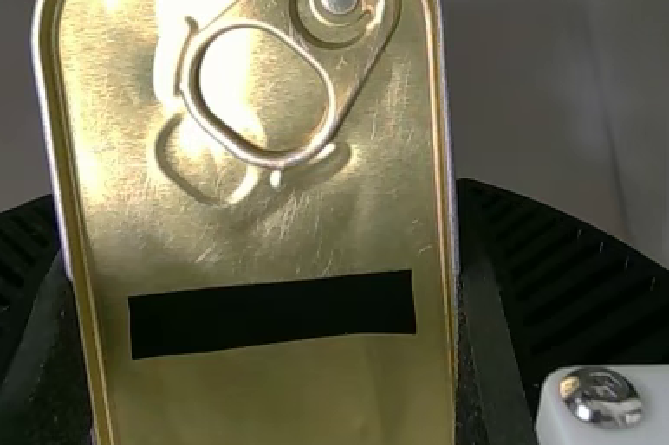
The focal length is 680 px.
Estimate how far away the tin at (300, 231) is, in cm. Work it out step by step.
Real size ≈ 5.3 cm
Edges: (64, 250), (451, 219)
Apparent size = √((451 − 64)² + (250 − 219)²) = 388 px
Distance = focal length × real size / apparent size = 680 × 5.3 / 388 = 9.3 cm
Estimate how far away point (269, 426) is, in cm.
9.6
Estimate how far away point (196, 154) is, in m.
0.092
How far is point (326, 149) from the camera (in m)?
0.093
